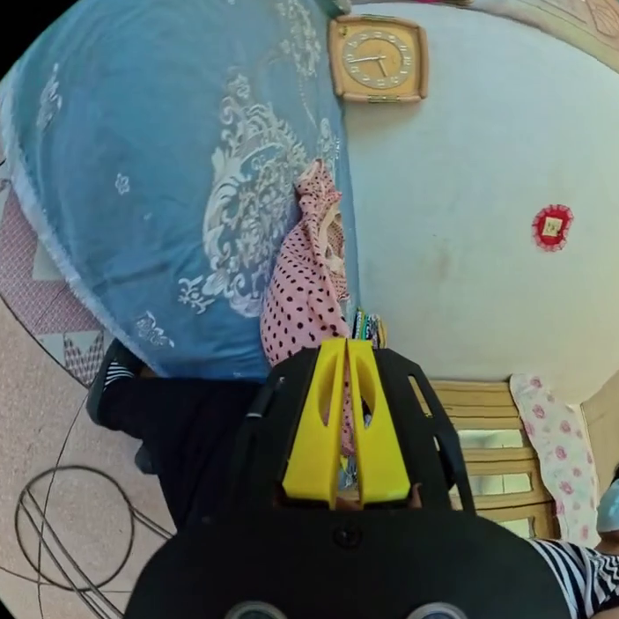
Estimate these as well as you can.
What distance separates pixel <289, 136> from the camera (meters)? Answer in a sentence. In camera coordinates, pixel <289, 136> has a depth of 0.431 m.
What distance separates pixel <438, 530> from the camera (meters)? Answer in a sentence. In camera coordinates, pixel <438, 530> has a depth of 0.036 m.
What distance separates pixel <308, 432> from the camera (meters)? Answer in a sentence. In camera coordinates, pixel <308, 432> has a depth of 0.073 m.
